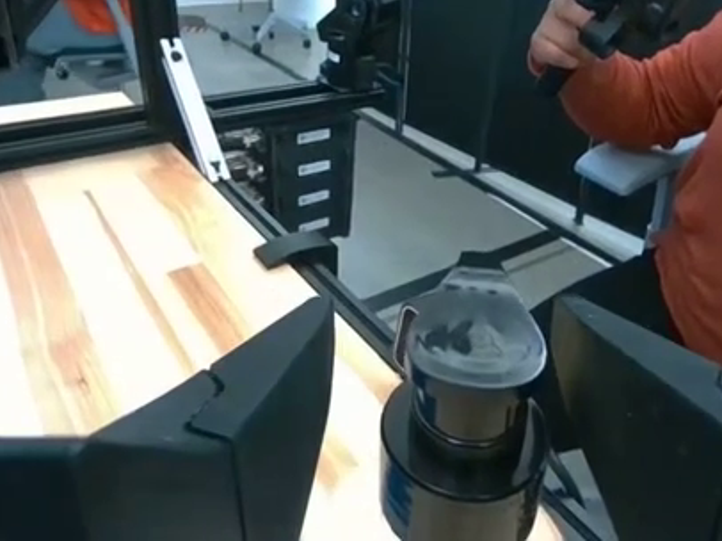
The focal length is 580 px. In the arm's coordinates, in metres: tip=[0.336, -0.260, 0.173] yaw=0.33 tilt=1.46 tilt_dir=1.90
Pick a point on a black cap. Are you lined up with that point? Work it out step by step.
Black cap: pixel (472, 342)
Where the gripper would land if lowered straight down: (448, 326)
Gap right in the picture ≈ 0.002 m
Gap up in the picture ≈ -0.019 m
Picture right, in the arm's axes = (cos(yaw), sin(yaw)) = (cos(0.33), sin(0.33)) = (0.946, 0.324)
Picture up, in the arm's axes = (-sin(yaw), cos(yaw)) = (-0.324, 0.946)
Move = gap right * picture right + gap up * picture up = 0.002 * (0.946, 0.324) + (-0.019) * (-0.324, 0.946) = (0.008, -0.017) m
Goal = tip + move = (0.336, -0.260) + (0.008, -0.017) = (0.344, -0.277) m
Distance to move = sqrt(0.008^2 + (-0.017)^2) = 0.019 m
Lined up (within 0.02 m)? 0.019 < 0.02, so yes
